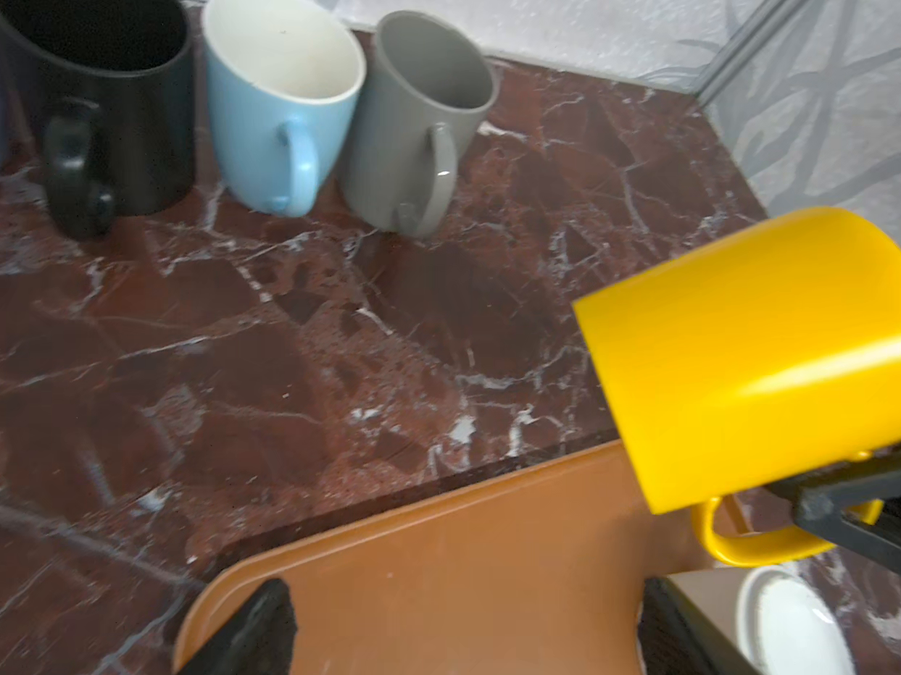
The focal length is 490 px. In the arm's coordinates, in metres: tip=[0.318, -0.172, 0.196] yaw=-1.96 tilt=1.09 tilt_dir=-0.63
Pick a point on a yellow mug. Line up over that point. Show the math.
Yellow mug: at (760, 353)
Where the gripper would land: (303, 643)
Error right in the image: about 0.090 m
Error up in the image: about 0.064 m
Image right, in the arm's axes = (cos(yaw), sin(yaw)) = (cos(-1.96), sin(-1.96)) = (-0.379, -0.925)
Image up, in the arm's axes = (-sin(yaw), cos(yaw)) = (0.925, -0.379)
Move = error right * image right + error up * image up = 0.090 * (-0.379, -0.925) + 0.064 * (0.925, -0.379) = (0.025, -0.108) m
Target = tip + move = (0.318, -0.172) + (0.025, -0.108) = (0.343, -0.280) m
Distance to move = sqrt(0.025^2 + (-0.108)^2) = 0.111 m
Lined up to begin with (within 0.02 m)? 0.111 >= 0.02, so no
